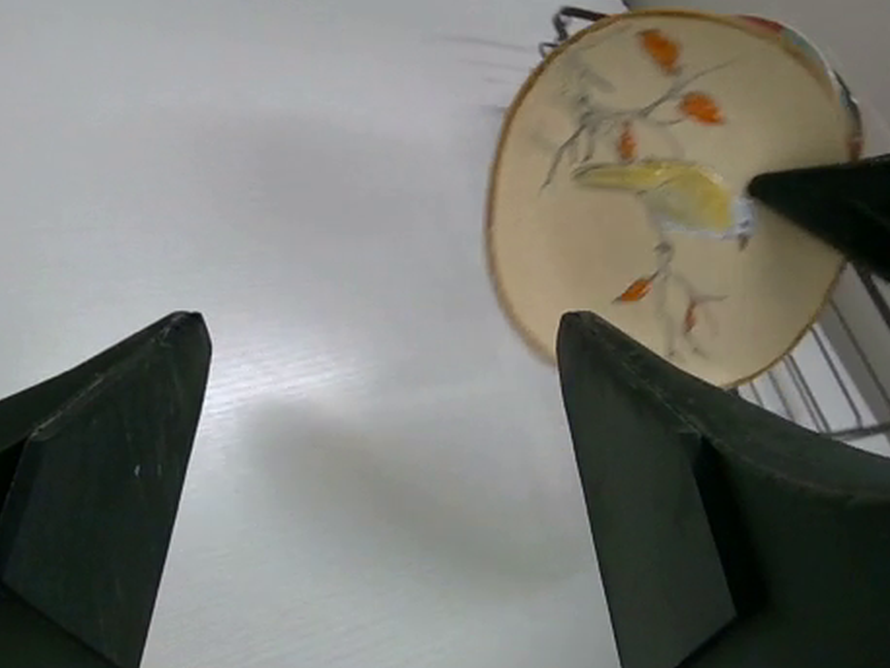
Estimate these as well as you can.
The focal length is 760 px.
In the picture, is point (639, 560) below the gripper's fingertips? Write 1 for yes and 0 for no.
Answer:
1.
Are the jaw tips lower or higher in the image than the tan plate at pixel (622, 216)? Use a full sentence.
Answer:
The jaw tips are lower in the image.
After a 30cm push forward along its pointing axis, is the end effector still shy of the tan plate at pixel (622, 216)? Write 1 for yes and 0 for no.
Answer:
0
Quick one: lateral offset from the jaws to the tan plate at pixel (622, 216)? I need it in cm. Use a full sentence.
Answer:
The left-right offset of the tan plate at pixel (622, 216) with respect to the end effector is 11.4cm to the right.
